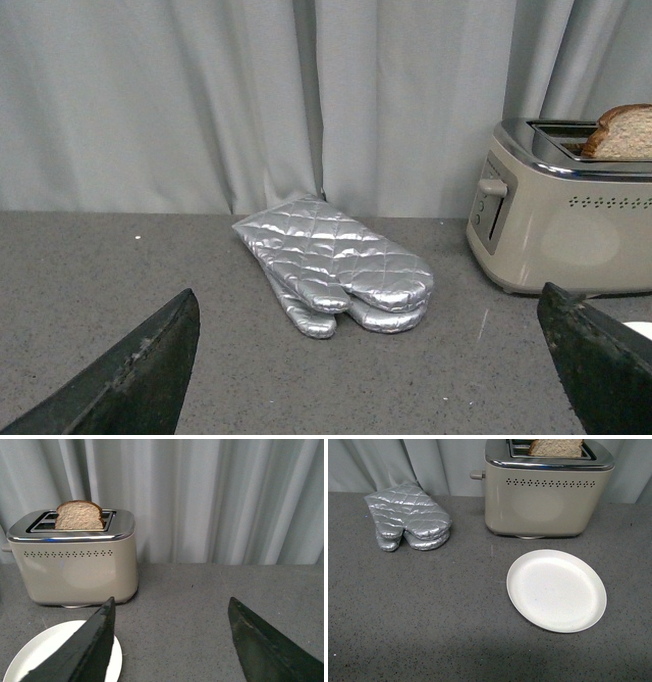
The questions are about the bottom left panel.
Are my fingertips within 200 mm of the toaster at (74, 556)?
A: No
B: Yes
=> A
How far ahead along the tool axis is the bread at (80, 515) from the TCP?
A: 216 mm
B: 342 mm
=> B
sideways offset the bread at (80, 515) vs gripper
A: 151 mm to the left
B: 151 mm to the right
=> A
the plate at (44, 645) less than 600 mm from the end effector fingertips
A: Yes
B: No
=> A
